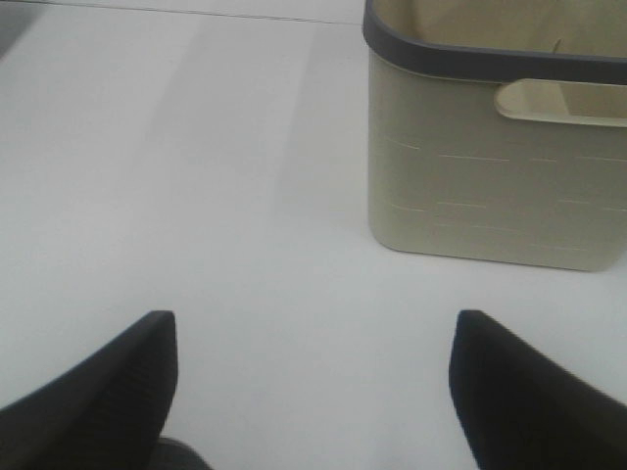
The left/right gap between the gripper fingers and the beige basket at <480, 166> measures 11.4cm right.
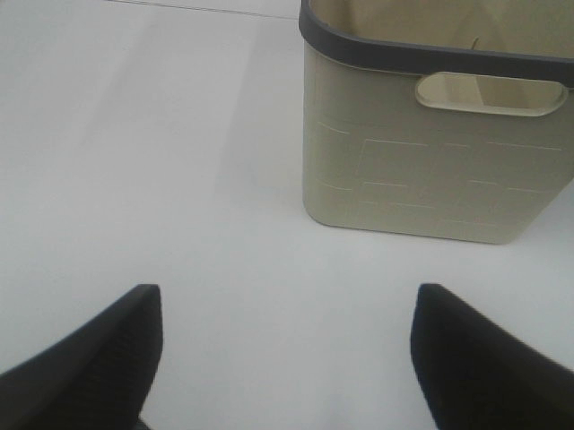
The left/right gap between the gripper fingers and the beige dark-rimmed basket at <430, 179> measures 11.7cm right.
